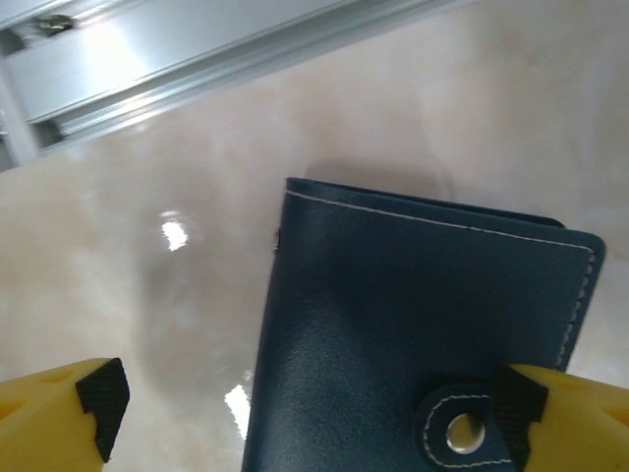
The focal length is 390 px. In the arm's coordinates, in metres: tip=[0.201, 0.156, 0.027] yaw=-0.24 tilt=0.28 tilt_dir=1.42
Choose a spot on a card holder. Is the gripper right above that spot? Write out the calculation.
Card holder: pixel (413, 315)
Where the gripper would land: (311, 379)
Offset right in the picture: about 0.024 m
Offset up in the picture: about 0.017 m
Picture right, in the arm's axes = (cos(yaw), sin(yaw)) = (cos(-0.24), sin(-0.24)) = (0.971, -0.238)
Picture up, in the arm's axes = (-sin(yaw), cos(yaw)) = (0.238, 0.971)
Move = offset right * picture right + offset up * picture up = 0.024 * (0.971, -0.238) + 0.017 * (0.238, 0.971) = (0.027, 0.011) m
Target = tip + move = (0.201, 0.156) + (0.027, 0.011) = (0.228, 0.167) m
Length of the move = sqrt(0.027^2 + 0.011^2) = 0.029 m
Lined up (within 0.02 m)? 0.029 >= 0.02, so no
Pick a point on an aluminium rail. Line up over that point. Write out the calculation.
Aluminium rail: pixel (197, 59)
Where the gripper would land: (311, 379)
Offset right in the picture: about -0.036 m
Offset up in the picture: about 0.083 m
Picture right, in the arm's axes = (cos(yaw), sin(yaw)) = (cos(-0.24), sin(-0.24)) = (0.971, -0.238)
Picture up, in the arm's axes = (-sin(yaw), cos(yaw)) = (0.238, 0.971)
Move = offset right * picture right + offset up * picture up = -0.036 * (0.971, -0.238) + 0.083 * (0.238, 0.971) = (-0.015, 0.089) m
Target = tip + move = (0.201, 0.156) + (-0.015, 0.089) = (0.186, 0.245) m
Length of the move = sqrt((-0.015)^2 + 0.089^2) = 0.090 m
Lined up before moving (within 0.02 m)? 0.090 >= 0.02, so no
